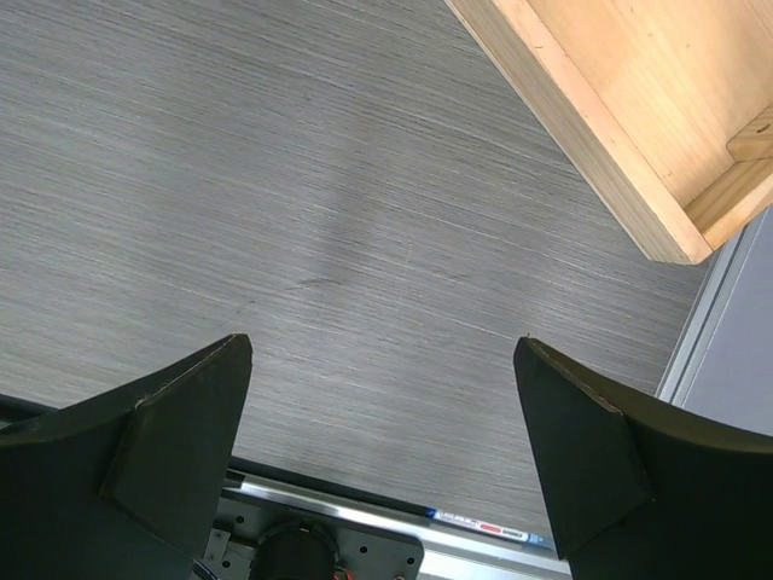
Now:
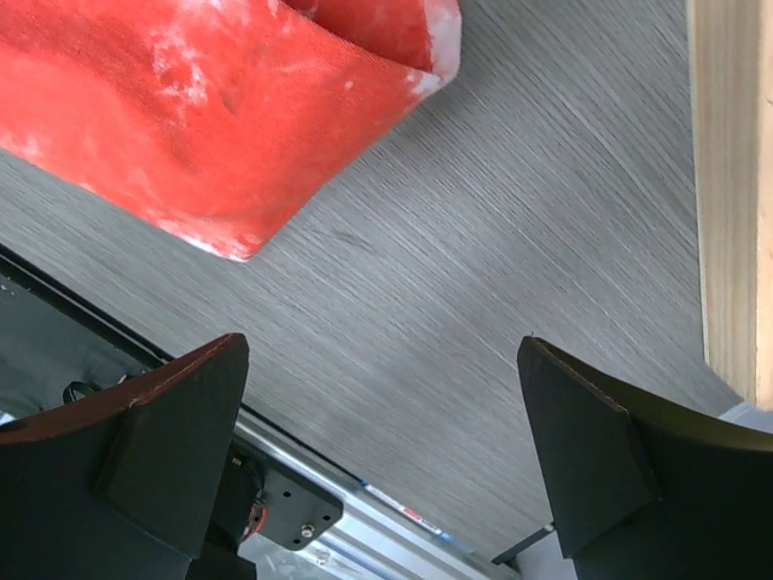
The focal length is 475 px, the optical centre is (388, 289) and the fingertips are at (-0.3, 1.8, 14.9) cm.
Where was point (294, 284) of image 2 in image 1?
[290, 340]
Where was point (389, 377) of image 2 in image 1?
[401, 389]
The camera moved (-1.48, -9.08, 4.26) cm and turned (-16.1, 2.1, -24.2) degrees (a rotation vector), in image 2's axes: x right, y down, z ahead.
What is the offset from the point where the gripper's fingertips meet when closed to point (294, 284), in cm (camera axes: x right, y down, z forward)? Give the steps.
Same point in image 1: (290, 340)
Lens distortion: small
With the camera's turn undone = (290, 340) rotated by (16.1, -2.1, 24.2) degrees = (286, 159)
Parallax in y = 159 - 284 = -125 px
Pixels from centre = 159 - 289 = -130 px
Depth = (focal length · move down - pixels from centre · move ahead) / parallax = (475 · (-9.08) - (-130) · 4.26) / (-125) = (-4313 - (-553.8)) / (-125) = -3759.2 / (-125) = 30.1 cm
Right of the camera = (x - centre x) · depth / focal length = (294 - 388) · 30.1 / 475 = -6.0 cm
Down from the camera = (y - centre y) · depth / focal length = (284 - 289) · 30.1 / 475 = -0.3 cm
From the fingertips = (right, down, depth) - fingertips = (-6.0, -0.3, 30.1) - (-0.3, 1.8, 14.9) = (-5.7, -2.1, 15.2) cm
Is that point where the fingertips would close? no
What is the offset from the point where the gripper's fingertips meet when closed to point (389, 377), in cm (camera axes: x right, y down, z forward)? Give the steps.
Same point in image 1: (401, 389)
Lens distortion: small
With the camera's turn undone = (401, 389) rotated by (16.1, -2.1, 24.2) degrees = (370, 251)
Parallax in y = 251 - 377 = -126 px
Pixels from centre = 251 - 289 = -38 px
Depth = (focal length · move down - pixels from centre · move ahead) / parallax = (475 · (-9.08) - (-38) · 4.26) / (-126) = (-4313 - (-161.88)) / (-126) = -4151.12 / (-126) = 32.9 cm
Right of the camera = (x - centre x) · depth / focal length = (389 - 388) · 32.9 / 475 = 0.1 cm
Down from the camera = (y - centre y) · depth / focal length = (377 - 289) · 32.9 / 475 = 6.1 cm
From the fingertips = (right, down, depth) - fingertips = (0.1, 6.1, 32.9) - (-0.3, 1.8, 14.9) = (0.4, 4.3, 18.0) cm
Is that point where the fingertips would close? no
